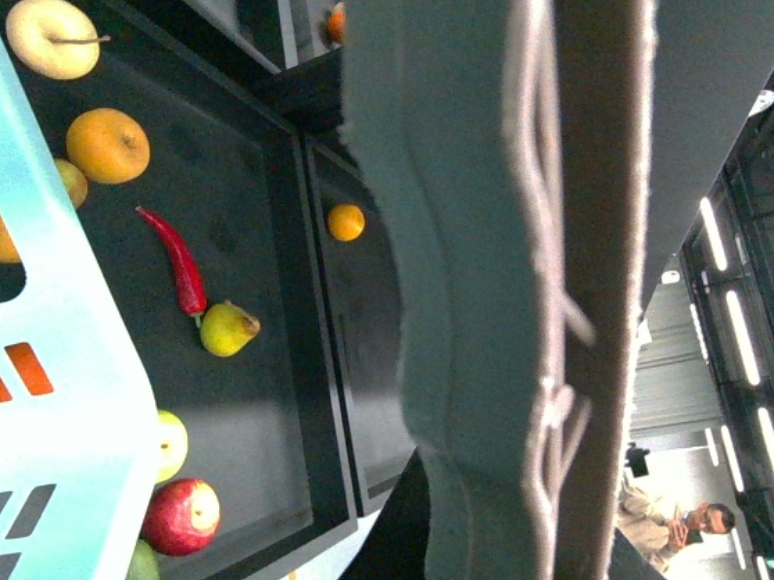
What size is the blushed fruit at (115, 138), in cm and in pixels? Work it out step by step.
Actual span: about 8.0 cm
Endpoints: (83, 171), (134, 120)
Span in the image = sqrt((134 - 83)^2 + (171 - 120)^2) = 72 px
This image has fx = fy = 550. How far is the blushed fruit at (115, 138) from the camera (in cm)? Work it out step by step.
Depth = focal length * actual span / span in the image = 550 * 8.0 / 72 = 61.1 cm
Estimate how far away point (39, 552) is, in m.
0.211
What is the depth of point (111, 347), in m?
0.229
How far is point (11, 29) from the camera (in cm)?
54.8
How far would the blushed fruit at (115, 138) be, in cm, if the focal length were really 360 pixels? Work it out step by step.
Depth = focal length * actual span / span in the image = 360 * 8.0 / 72 = 40.0 cm
